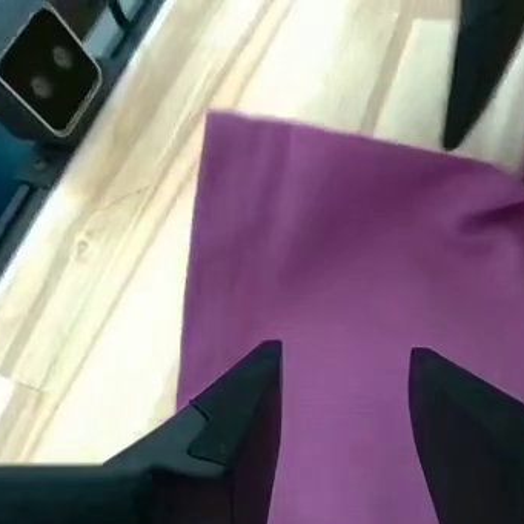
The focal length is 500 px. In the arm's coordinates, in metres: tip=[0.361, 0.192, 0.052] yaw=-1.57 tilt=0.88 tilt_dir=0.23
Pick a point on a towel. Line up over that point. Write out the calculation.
Towel: pixel (344, 383)
Where the gripper would land: (379, 414)
Error right in the image ≈ -0.010 m
Error up in the image ≈ 0.011 m
Image right, in the arm's axes = (cos(yaw), sin(yaw)) = (cos(-1.57), sin(-1.57)) = (0.001, -1.000)
Image up, in the arm's axes = (-sin(yaw), cos(yaw)) = (1.000, 0.001)
Move = error right × image right + error up × image up = -0.010 × (0.001, -1.000) + 0.011 × (1.000, 0.001) = (0.011, 0.010) m
New position = tip + move = (0.361, 0.192) + (0.011, 0.010) = (0.372, 0.202) m
Length of the move = √(0.011² + 0.010²) = 0.015 m
Lined up to begin with (within 0.02 m)? 0.015 < 0.02, so yes
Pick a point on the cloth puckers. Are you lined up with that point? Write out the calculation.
Cloth puckers: pixel (512, 220)
Where the gripper would land: (379, 414)
Error right in the image ≈ 0.049 m
Error up in the image ≈ 0.061 m
Image right, in the arm's axes = (cos(yaw), sin(yaw)) = (cos(-1.57), sin(-1.57)) = (0.001, -1.000)
Image up, in the arm's axes = (-sin(yaw), cos(yaw)) = (1.000, 0.001)
Move = error right × image right + error up × image up = 0.049 × (0.001, -1.000) + 0.061 × (1.000, 0.001) = (0.061, -0.049) m
New position = tip + move = (0.361, 0.192) + (0.061, -0.049) = (0.422, 0.143) m
Length of the move = √(0.061² + (-0.049)²) = 0.078 m
Lined up (within 0.02 m)? 0.078 ≥ 0.02, so no
